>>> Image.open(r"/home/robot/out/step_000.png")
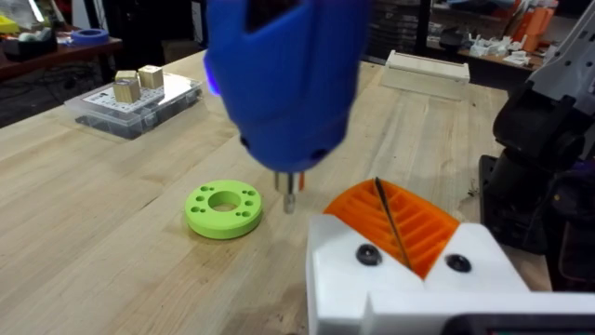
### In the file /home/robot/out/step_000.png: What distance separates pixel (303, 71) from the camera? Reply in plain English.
As far as I can tell, pixel (303, 71) is 8.0 cm from the camera.

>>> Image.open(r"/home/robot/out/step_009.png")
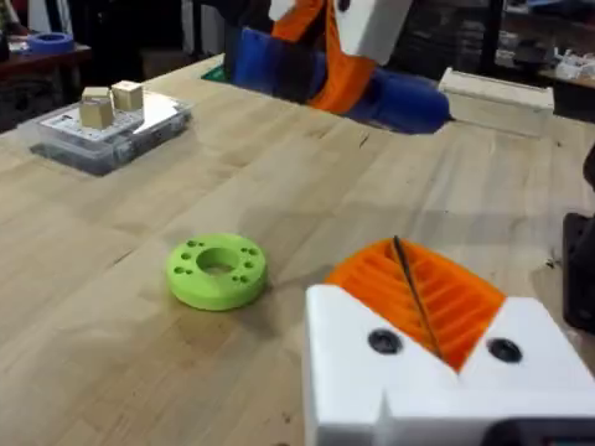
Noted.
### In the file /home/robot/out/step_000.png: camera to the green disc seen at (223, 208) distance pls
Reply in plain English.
Along the camera's viewing axis, the green disc seen at (223, 208) is 39.9 cm out.

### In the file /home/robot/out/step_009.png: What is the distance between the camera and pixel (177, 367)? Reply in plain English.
Relative to the camera, pixel (177, 367) sits at a depth of 32.3 cm.

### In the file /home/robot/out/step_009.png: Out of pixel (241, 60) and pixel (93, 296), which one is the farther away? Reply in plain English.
Of pixel (241, 60) and pixel (93, 296), the one farther from the camera is pixel (93, 296).

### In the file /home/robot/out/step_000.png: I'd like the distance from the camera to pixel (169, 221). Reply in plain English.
The camera is separated from pixel (169, 221) by 38.4 cm.

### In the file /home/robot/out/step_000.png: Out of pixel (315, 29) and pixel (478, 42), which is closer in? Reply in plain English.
Between pixel (315, 29) and pixel (478, 42), the one closer to the camera is pixel (315, 29).

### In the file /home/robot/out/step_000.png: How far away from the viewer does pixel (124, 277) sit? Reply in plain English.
Pixel (124, 277) is at a depth of 31.9 cm.

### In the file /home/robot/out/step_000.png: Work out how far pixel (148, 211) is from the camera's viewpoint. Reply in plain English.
The camera sees pixel (148, 211) at a depth of 39.3 cm.

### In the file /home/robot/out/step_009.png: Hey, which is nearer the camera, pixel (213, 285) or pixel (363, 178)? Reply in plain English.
Between pixel (213, 285) and pixel (363, 178), the one that comes first in depth is pixel (213, 285).

